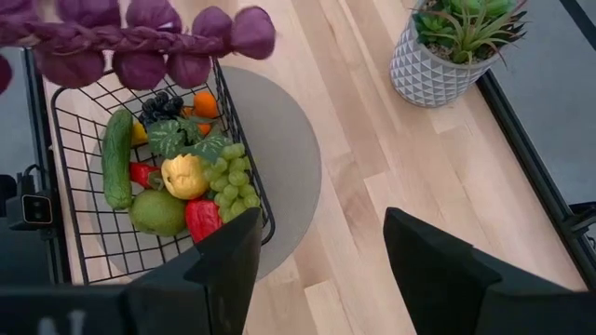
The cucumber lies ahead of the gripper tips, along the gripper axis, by 29cm.
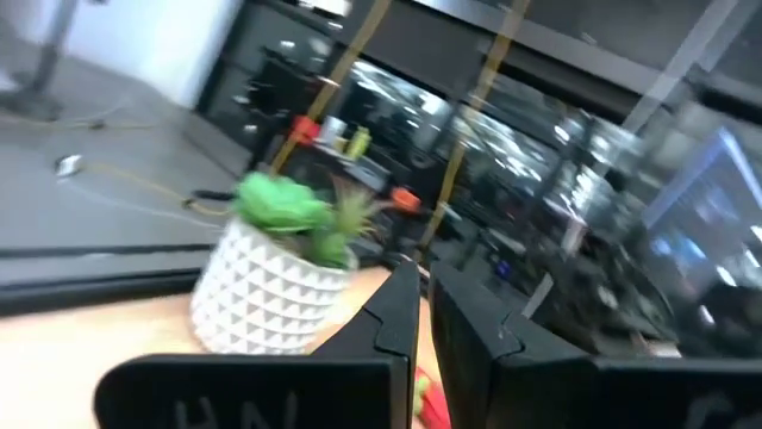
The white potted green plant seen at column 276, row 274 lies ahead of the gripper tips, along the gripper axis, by 22cm.
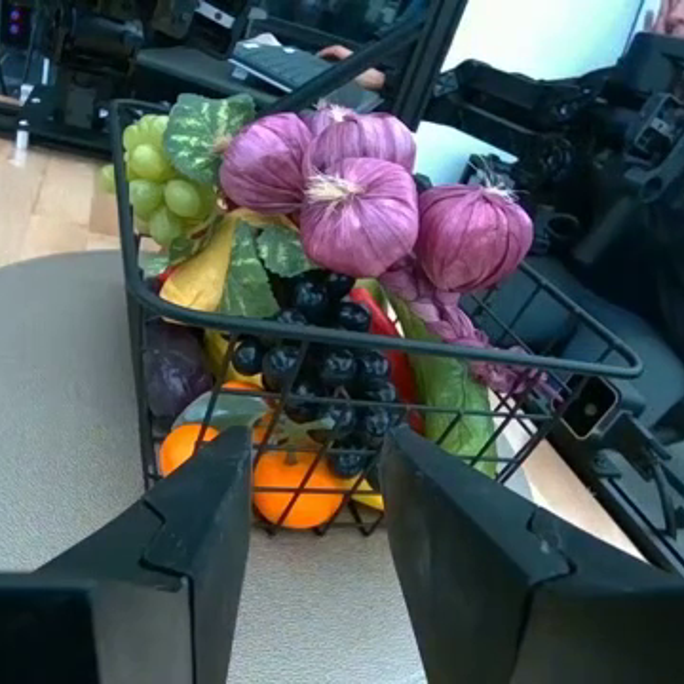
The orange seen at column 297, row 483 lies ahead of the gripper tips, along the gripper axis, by 16cm.
